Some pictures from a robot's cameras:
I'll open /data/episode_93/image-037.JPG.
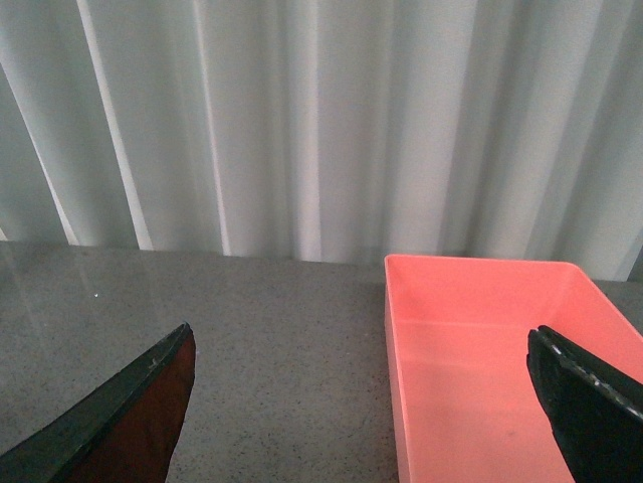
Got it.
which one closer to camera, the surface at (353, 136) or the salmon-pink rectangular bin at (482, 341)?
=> salmon-pink rectangular bin at (482, 341)
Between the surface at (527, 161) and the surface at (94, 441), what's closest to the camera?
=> surface at (94, 441)
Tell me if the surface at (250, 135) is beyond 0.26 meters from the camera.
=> yes
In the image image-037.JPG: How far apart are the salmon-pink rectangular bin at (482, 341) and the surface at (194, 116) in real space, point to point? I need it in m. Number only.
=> 0.538
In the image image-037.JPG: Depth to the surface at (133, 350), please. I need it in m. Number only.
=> 0.514
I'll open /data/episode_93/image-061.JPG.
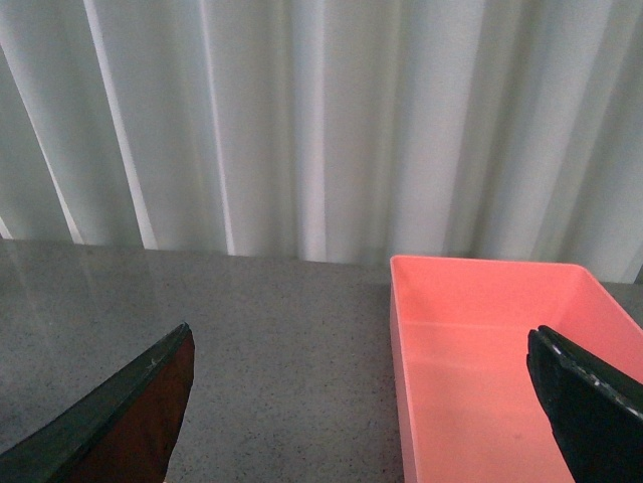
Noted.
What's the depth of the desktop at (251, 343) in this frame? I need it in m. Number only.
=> 0.524
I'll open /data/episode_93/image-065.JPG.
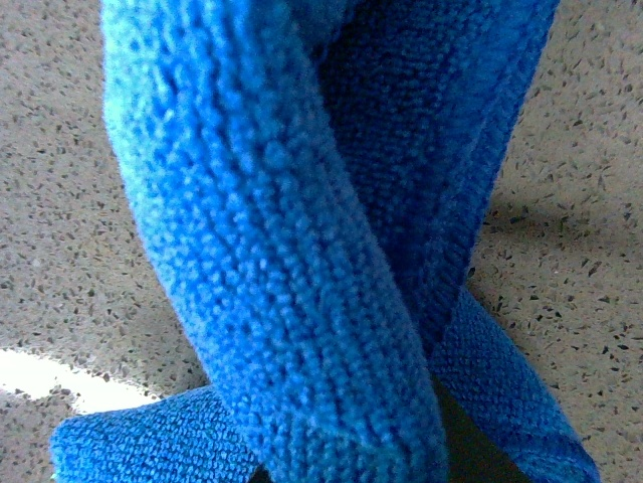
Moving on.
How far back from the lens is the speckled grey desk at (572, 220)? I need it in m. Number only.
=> 0.128
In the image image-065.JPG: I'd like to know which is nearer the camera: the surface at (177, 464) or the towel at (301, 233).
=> towel at (301, 233)
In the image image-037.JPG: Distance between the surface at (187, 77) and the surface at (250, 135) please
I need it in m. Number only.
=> 0.124
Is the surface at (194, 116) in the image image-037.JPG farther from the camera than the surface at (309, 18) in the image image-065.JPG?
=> yes
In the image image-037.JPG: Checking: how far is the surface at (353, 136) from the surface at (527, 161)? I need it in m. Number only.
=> 0.265
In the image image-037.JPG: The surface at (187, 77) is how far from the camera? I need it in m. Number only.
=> 0.597
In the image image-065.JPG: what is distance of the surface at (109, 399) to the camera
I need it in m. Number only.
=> 0.148
